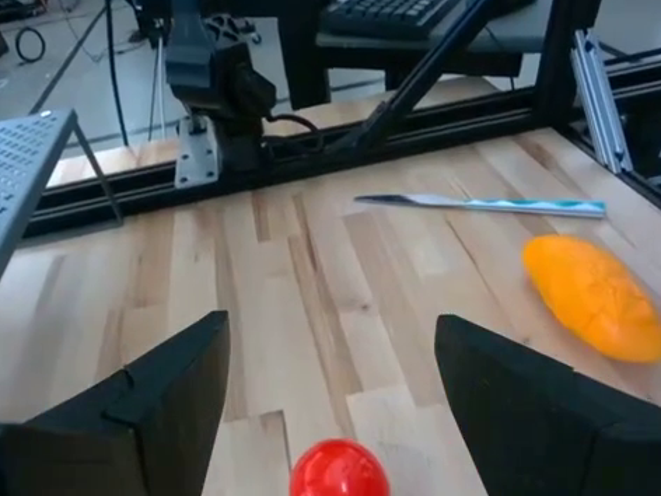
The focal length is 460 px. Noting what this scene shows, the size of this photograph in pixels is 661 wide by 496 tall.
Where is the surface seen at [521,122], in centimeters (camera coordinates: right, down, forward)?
(22.1, -14.6, 54.8)

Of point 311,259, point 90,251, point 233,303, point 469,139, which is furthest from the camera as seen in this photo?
point 469,139

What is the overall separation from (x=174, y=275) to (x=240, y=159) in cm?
15.7

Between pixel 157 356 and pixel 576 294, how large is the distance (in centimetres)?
30.9

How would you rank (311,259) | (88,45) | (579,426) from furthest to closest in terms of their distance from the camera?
(88,45) → (311,259) → (579,426)

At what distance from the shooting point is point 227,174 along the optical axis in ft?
1.664

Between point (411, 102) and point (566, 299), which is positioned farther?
point (411, 102)

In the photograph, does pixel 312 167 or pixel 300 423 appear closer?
pixel 300 423

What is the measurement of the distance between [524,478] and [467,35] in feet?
1.541

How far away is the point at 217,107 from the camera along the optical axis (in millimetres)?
444

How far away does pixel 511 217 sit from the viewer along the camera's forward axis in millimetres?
440

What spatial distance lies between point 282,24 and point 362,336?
0.562 meters

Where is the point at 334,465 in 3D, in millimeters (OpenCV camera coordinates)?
(1, 115, 238)

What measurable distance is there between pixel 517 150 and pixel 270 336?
0.353 m

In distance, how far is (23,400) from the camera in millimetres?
329

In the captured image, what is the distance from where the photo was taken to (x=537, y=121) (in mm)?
550

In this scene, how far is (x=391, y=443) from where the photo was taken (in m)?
0.288

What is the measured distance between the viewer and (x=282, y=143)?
1.766ft

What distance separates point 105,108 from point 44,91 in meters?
0.695

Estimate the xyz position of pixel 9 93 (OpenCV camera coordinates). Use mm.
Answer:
(-2397, -1156, 3171)

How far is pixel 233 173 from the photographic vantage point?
1.670 ft

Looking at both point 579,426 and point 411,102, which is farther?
point 411,102

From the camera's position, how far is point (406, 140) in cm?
53.0
